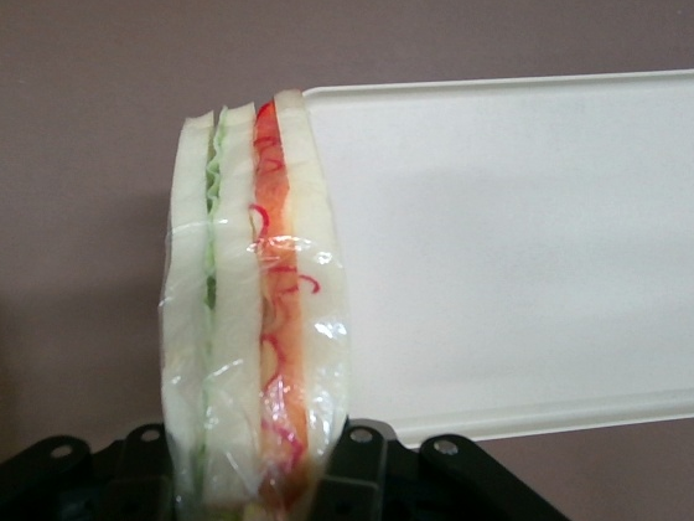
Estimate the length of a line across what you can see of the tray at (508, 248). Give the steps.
Real size: about 27.0 cm
Opposite edges: (499, 80), (516, 436)
Apparent size = sqrt((516 - 499)^2 + (436 - 80)^2) = 356 px
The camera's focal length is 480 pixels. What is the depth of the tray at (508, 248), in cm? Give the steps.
Distance from the camera = focal length * real size / apparent size = 480 * 27.0 / 356 = 36.4 cm
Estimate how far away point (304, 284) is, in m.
0.130
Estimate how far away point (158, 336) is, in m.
0.354
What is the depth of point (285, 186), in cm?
14.8
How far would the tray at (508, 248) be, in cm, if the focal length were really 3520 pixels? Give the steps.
Distance from the camera = focal length * real size / apparent size = 3520 * 27.0 / 356 = 267.0 cm
